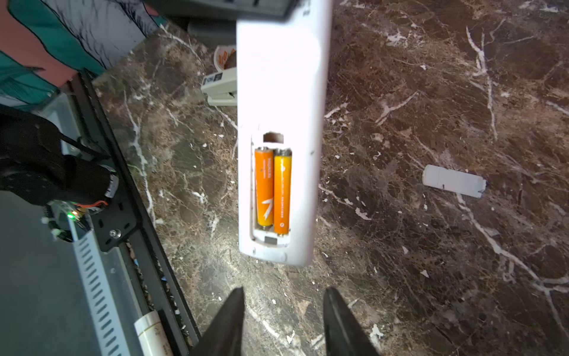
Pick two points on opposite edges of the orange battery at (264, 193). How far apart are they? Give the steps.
Real size ≈ 4.5 cm
Edges: (264, 147), (264, 227)
Apparent size = 227 - 147 = 80 px
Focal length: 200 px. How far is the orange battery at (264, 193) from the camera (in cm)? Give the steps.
Depth = focal length · real size / apparent size = 200 · 4.5 / 80 = 11.2 cm
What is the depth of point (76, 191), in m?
0.278
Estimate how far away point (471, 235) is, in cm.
22.0
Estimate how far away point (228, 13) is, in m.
0.096
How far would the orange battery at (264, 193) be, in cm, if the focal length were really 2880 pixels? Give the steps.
Depth = focal length · real size / apparent size = 2880 · 4.5 / 80 = 162.0 cm
